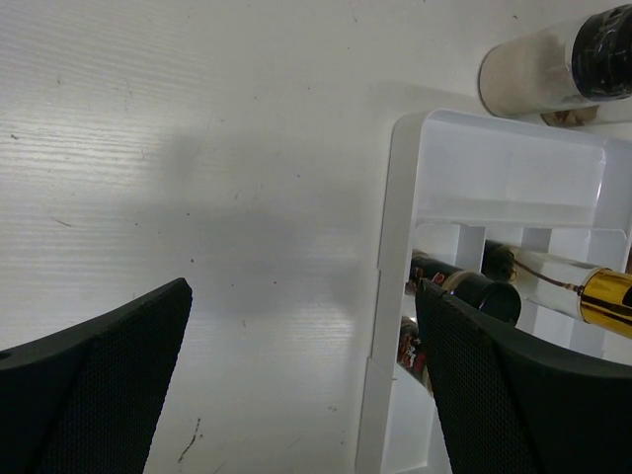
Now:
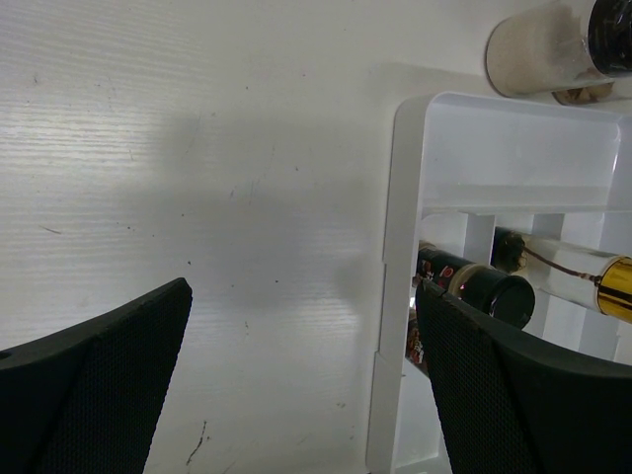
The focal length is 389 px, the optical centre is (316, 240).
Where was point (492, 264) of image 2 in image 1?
[482, 272]
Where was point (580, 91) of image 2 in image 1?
[566, 114]
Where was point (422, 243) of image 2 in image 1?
[415, 252]
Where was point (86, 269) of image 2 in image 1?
[93, 262]
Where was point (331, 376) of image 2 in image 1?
[324, 379]
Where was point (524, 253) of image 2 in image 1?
[514, 266]
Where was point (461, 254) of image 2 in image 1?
[453, 262]
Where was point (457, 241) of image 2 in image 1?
[449, 251]
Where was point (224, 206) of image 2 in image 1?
[228, 208]
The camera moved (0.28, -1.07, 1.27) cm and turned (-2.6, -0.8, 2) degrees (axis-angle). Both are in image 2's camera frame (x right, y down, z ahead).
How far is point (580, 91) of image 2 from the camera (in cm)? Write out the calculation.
Same point in image 1: (566, 114)
Lens distortion: small
Without the rotation = (566, 114) rotated by (2.6, 0.8, -2) degrees = (573, 84)
Parallax in x = 573 - 580 = -7 px, too small to triangulate
Depth ~ 33.8 cm
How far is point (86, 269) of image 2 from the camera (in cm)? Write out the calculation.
Same point in image 1: (93, 262)
Lens distortion: small
Without the rotation = (93, 262) rotated by (2.6, 0.8, -2) degrees = (101, 252)
Parallax in y = 252 - 269 = -17 px
Pixels from centre = 252 - 240 = 12 px
Depth = (focal length * move down - pixels from centre * move ahead) / parallax = (389 * (-1.07) - 12 * 1.27) / (-17) = (-416.23 - 15.24) / (-17) = -431.47 / (-17) = 25.4 cm
